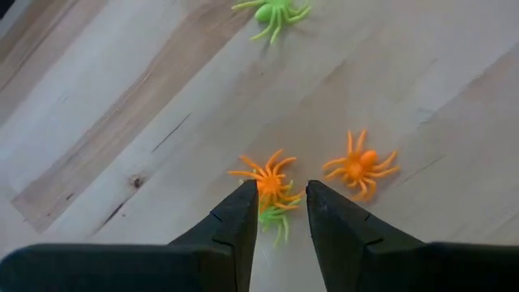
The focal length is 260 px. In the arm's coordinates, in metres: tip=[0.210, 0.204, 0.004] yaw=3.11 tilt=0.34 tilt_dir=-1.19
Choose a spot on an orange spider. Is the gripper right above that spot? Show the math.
Orange spider: pixel (267, 180)
Where the gripper would land: (287, 187)
Offset right in the image: about -0.009 m
Offset up in the image: about 0.004 m
Image right, in the arm's axes = (cos(yaw), sin(yaw)) = (cos(3.11), sin(3.11)) = (-1.000, 0.032)
Image up, in the arm's axes = (-sin(yaw), cos(yaw)) = (-0.032, -1.000)
Move = offset right * image right + offset up * image up = -0.009 * (-1.000, 0.032) + 0.004 * (-0.032, -1.000) = (0.009, -0.004) m
Goal = tip + move = (0.210, 0.204) + (0.009, -0.004) = (0.219, 0.200) m
Distance to move = sqrt(0.009^2 + (-0.004)^2) = 0.010 m
Lined up (within 0.02 m)? 0.010 < 0.02, so yes
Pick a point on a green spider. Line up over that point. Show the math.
Green spider: pixel (268, 215)
Where the gripper would land: (287, 187)
Offset right in the image: about -0.010 m
Offset up in the image: about -0.013 m
Image right, in the arm's axes = (cos(yaw), sin(yaw)) = (cos(3.11), sin(3.11)) = (-1.000, 0.032)
Image up, in the arm's axes = (-sin(yaw), cos(yaw)) = (-0.032, -1.000)
Move = offset right * image right + offset up * image up = -0.010 * (-1.000, 0.032) + (-0.013) * (-0.032, -1.000) = (0.010, 0.013) m
Goal = tip + move = (0.210, 0.204) + (0.010, 0.013) = (0.220, 0.217) m
Distance to move = sqrt(0.010^2 + 0.013^2) = 0.016 m
Lined up before the move (within 0.02 m)? 0.016 < 0.02, so yes
